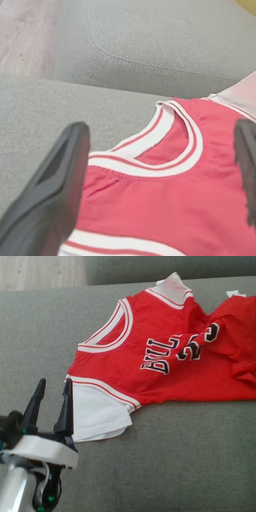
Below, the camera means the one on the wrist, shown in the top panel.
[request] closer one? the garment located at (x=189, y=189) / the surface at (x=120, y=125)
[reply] The garment located at (x=189, y=189)
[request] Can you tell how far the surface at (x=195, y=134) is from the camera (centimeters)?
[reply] 35.8 centimeters
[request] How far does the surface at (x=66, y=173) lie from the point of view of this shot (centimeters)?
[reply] 8.7 centimeters
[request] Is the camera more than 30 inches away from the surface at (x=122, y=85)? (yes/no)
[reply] No
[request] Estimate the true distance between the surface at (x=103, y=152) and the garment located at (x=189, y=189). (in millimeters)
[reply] 74 millimeters
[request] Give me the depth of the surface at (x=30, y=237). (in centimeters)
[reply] 7.3 centimeters
